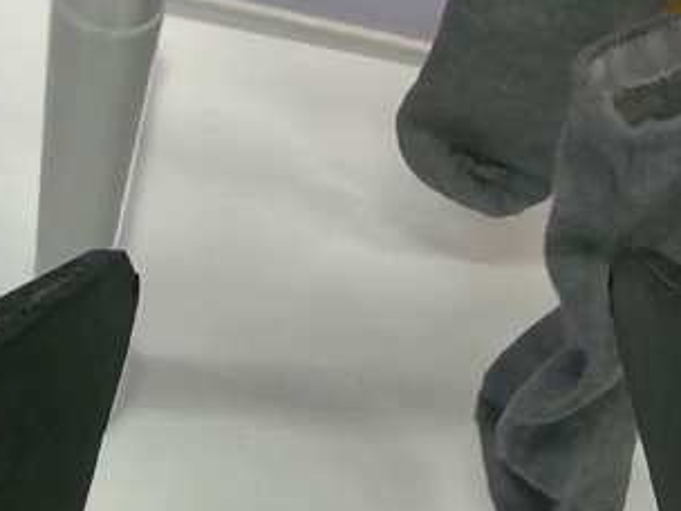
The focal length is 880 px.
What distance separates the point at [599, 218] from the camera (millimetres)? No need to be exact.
206 millimetres.
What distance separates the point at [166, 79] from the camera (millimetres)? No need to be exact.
486 millimetres.
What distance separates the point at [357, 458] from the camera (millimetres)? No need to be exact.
415 millimetres.
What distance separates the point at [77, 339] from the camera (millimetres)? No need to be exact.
132 millimetres.
